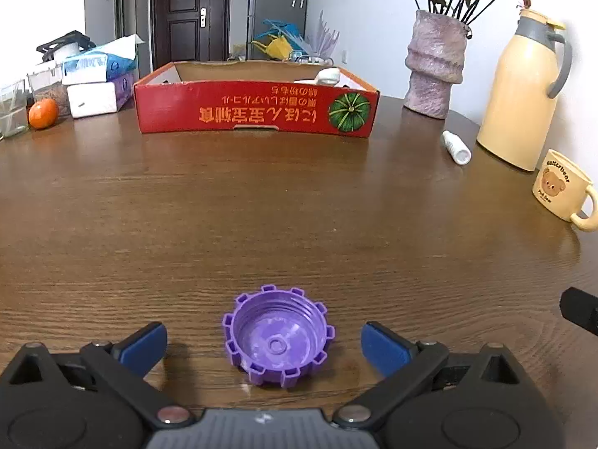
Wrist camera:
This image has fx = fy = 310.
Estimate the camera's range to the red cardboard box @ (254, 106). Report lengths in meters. 0.38 meters
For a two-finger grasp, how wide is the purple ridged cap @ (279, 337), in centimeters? 5 centimeters
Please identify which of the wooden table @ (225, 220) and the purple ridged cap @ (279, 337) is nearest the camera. the purple ridged cap
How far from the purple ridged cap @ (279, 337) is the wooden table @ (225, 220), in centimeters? 12 centimeters
